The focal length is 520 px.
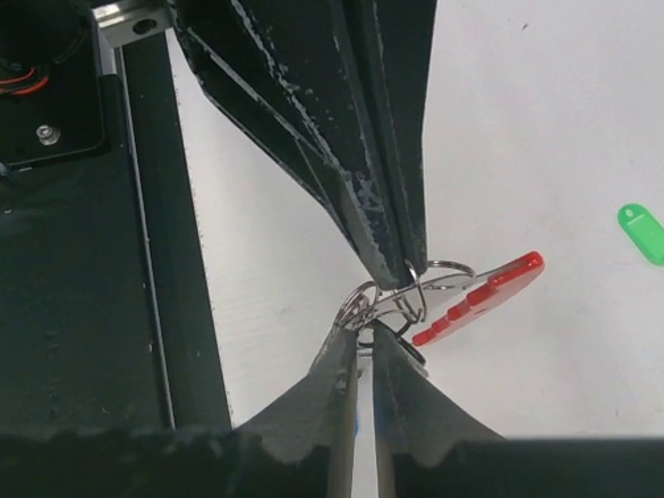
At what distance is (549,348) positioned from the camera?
0.31 metres

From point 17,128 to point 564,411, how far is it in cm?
39.9

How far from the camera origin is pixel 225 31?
123 mm

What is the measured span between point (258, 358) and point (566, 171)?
245mm

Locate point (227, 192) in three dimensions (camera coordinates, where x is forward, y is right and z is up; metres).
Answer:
(0.354, -0.069, 0.037)

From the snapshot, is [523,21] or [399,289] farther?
[523,21]

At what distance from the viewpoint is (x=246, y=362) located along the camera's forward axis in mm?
311

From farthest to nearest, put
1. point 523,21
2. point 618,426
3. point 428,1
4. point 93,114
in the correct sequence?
point 523,21, point 93,114, point 618,426, point 428,1

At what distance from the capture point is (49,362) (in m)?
0.31

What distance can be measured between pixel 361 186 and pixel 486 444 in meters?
0.09

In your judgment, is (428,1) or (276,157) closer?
(428,1)

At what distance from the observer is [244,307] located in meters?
0.32

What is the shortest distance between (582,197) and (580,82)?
0.317ft

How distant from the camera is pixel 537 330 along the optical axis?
31.2 centimetres

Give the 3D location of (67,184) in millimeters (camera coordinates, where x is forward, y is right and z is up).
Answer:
(353, -173, 42)

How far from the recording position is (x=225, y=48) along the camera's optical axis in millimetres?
124

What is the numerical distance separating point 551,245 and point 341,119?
0.27 meters

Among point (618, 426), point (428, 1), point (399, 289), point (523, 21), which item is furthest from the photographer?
point (523, 21)

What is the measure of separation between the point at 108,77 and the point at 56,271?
0.14m

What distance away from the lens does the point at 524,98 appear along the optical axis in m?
0.38

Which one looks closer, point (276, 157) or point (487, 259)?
point (276, 157)

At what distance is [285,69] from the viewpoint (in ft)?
0.31

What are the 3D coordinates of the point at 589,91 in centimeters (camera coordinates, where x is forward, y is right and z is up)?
(37.7, 19.2, 11.7)
